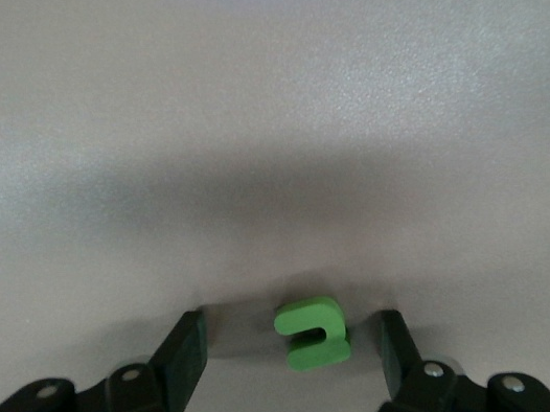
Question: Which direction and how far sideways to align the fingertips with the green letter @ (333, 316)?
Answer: 1.6cm right

